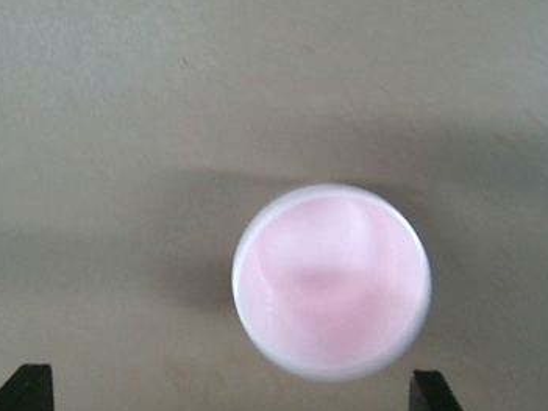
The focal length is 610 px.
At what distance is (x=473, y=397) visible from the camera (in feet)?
1.116

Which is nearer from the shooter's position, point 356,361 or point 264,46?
point 356,361

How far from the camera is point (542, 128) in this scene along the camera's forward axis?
12.33 inches

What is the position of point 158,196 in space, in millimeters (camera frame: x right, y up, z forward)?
(-61, 5, 318)

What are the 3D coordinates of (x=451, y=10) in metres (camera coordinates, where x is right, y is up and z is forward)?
(0.090, 0.099, 0.302)

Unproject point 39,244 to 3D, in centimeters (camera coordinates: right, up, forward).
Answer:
(-12.4, -2.1, 32.2)

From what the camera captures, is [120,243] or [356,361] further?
[120,243]

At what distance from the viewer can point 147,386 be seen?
0.337 metres

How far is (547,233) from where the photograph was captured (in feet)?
1.062

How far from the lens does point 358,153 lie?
0.315m

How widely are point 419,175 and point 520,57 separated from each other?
0.261ft

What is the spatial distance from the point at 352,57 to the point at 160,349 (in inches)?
7.34

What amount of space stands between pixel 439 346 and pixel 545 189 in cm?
10.1

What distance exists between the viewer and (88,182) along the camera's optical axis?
12.44 inches

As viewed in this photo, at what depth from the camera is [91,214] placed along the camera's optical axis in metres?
0.319

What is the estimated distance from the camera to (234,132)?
31.2cm

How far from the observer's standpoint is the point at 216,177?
1.037 ft

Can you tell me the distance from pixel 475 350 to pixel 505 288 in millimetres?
38

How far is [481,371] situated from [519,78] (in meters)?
0.159

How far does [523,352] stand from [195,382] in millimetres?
181

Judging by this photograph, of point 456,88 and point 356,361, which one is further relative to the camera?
point 456,88
